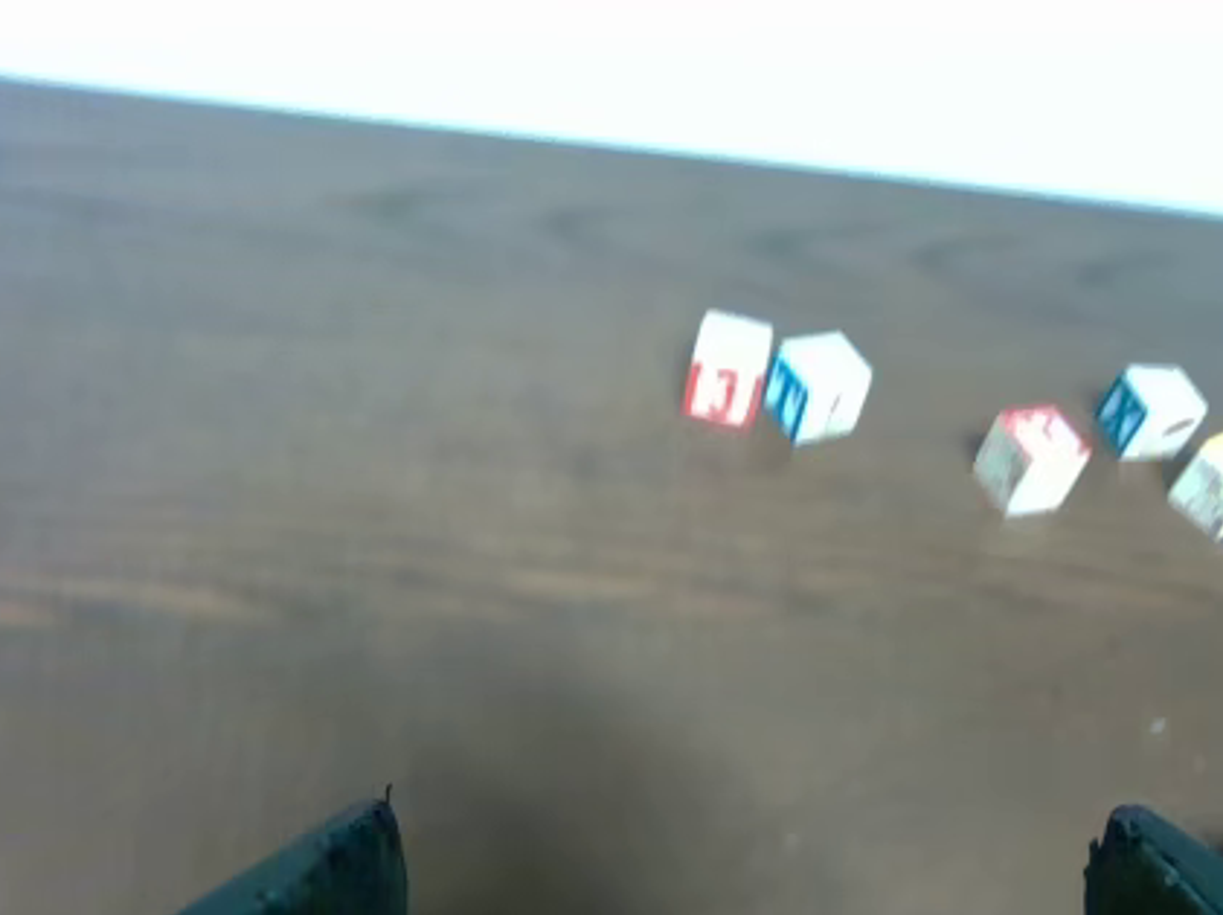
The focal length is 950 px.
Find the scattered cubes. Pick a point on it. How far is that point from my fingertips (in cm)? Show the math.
Where the fingertips would meet: at (740, 855), depth ≈ 9.5 cm
Scattered cubes: at (1035, 457), depth ≈ 37.4 cm
Ahead = object depth - fingertip depth = 37.4 - 9.5 = 27.9 cm
Right of the fingertips ≈ 11.4 cm
Down from the fingertips ≈ -5.9 cm
Distance = √(ahead² + right² + down²) = √(27.9² + 11.4² + (-5.9)²) = 30.7 cm
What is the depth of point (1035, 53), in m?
0.55
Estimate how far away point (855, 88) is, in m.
0.55
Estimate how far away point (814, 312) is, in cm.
46.9
